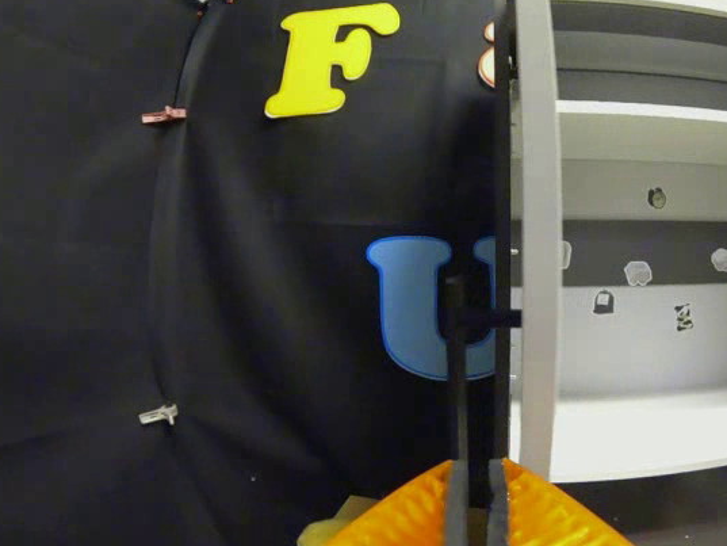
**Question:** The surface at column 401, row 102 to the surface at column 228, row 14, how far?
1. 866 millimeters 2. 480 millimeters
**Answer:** 2

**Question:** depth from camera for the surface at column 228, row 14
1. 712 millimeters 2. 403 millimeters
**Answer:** 1

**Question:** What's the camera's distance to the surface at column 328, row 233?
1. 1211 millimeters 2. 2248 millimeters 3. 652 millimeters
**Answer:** 3

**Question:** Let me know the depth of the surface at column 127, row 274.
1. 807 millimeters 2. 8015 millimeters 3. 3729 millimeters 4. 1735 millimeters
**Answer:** 1

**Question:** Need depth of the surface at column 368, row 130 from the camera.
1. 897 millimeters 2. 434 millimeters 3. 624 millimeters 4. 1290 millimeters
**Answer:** 3

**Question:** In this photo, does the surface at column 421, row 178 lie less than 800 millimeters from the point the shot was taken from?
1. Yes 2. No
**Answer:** 1

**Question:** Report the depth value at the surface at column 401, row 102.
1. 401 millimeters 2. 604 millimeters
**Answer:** 2

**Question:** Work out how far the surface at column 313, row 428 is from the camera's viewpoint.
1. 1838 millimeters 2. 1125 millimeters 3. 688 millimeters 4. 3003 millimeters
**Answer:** 3

